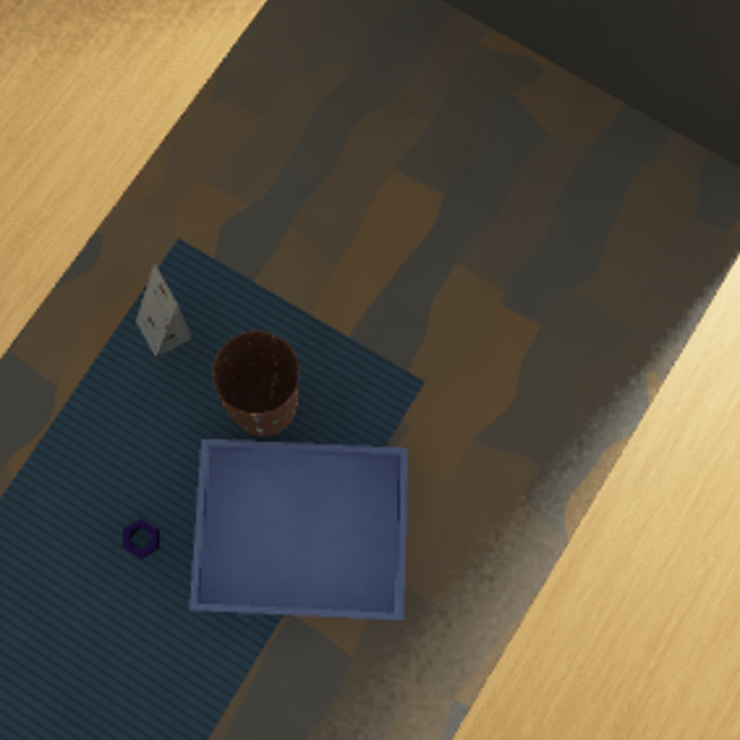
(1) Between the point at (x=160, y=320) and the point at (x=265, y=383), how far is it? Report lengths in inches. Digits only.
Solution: 4.7
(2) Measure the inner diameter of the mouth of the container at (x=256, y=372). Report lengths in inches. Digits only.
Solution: 2.9
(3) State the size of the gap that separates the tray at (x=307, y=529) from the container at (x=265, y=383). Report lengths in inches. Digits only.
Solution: 0.3
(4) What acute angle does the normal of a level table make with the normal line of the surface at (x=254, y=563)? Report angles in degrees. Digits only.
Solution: 0
